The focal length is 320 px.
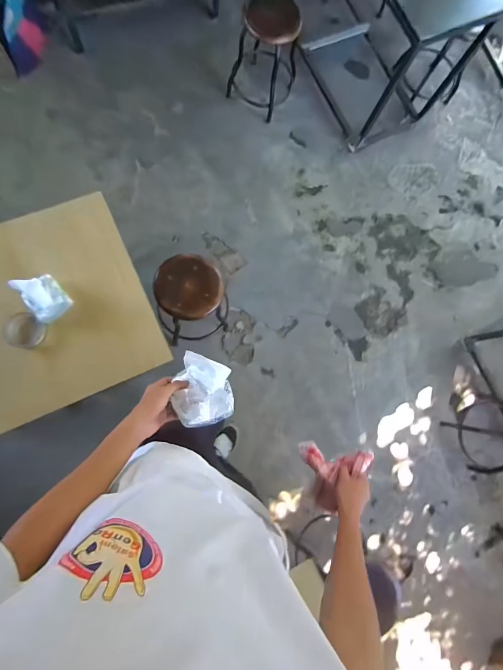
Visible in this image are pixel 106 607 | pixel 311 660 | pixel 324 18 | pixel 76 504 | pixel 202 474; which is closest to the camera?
pixel 106 607

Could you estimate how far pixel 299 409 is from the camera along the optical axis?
1.518m

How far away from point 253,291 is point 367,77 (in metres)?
1.325

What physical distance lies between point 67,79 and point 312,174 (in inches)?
51.13

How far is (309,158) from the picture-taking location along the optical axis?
1699mm

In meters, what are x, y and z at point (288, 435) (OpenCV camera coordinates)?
(0.171, 0.464, 1.497)

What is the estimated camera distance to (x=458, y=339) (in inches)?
64.06

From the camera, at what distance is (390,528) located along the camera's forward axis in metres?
1.462

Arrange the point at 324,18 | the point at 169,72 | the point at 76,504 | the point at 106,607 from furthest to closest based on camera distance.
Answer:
1. the point at 324,18
2. the point at 169,72
3. the point at 76,504
4. the point at 106,607

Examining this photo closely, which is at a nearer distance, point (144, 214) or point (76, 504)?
point (76, 504)

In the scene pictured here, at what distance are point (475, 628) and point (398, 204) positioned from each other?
2008mm

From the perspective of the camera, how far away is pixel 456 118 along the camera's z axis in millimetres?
1803

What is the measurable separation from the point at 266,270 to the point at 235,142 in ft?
2.260

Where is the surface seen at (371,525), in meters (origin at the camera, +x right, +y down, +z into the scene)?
(0.541, 0.860, 1.460)

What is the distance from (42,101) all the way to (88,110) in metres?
0.193

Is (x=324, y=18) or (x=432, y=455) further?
(x=324, y=18)

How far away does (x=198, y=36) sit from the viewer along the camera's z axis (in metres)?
1.704

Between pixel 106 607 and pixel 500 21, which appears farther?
pixel 500 21

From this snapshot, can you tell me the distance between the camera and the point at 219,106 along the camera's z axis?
167.2cm

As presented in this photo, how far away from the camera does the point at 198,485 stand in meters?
0.517

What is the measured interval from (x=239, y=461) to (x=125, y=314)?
2.770ft

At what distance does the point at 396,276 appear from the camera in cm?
164.8

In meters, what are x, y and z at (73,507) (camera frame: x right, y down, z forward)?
(-0.244, 0.237, 0.444)
